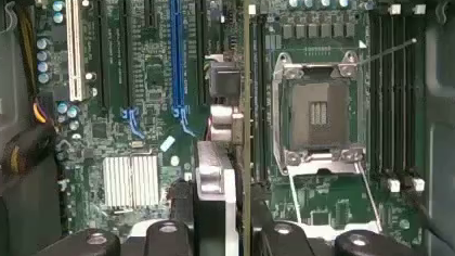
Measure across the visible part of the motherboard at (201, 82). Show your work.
Actual size ≈ 32.4 cm
Edges: (39, 87), (422, 76)
Size in the image = √((422 − 39)² + (87 − 76)²) = 383 px
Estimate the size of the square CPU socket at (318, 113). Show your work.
Actual size ≈ 5.6 cm
Edges: (318, 82), (318, 149)
Size in the image = 149 − 82 = 67 px
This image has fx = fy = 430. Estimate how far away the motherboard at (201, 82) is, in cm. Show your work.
Depth = focal length × actual size ÷ size in the image = 430 × 32.4 ÷ 383 = 36.4 cm
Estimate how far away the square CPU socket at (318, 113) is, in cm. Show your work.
Depth = focal length × actual size ÷ size in the image = 430 × 5.6 ÷ 67 = 35.9 cm
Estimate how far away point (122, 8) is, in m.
0.351
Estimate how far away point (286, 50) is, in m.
0.359
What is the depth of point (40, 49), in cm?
35.0
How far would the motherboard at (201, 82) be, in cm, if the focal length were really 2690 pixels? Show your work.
Depth = focal length × actual size ÷ size in the image = 2690 × 32.4 ÷ 383 = 227.6 cm
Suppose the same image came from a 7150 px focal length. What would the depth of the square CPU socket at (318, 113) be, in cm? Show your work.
Depth = focal length × actual size ÷ size in the image = 7150 × 5.6 ÷ 67 = 597.6 cm
